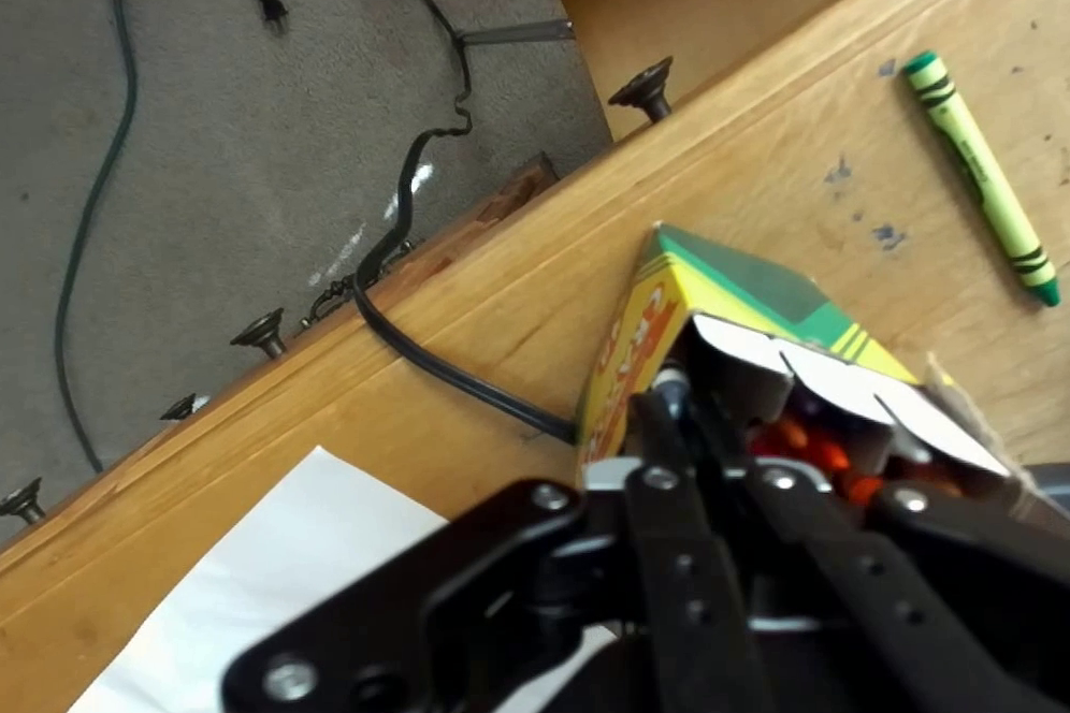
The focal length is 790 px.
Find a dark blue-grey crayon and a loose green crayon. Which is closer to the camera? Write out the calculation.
Dark blue-grey crayon: at (670, 382), depth ≈ 17.1 cm
Loose green crayon: at (981, 178), depth ≈ 23.2 cm
Comparison: 17.1 < 23.2
Closer to the camera: dark blue-grey crayon
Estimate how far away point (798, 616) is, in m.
0.10
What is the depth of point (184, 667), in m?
0.33
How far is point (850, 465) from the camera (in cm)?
15.4
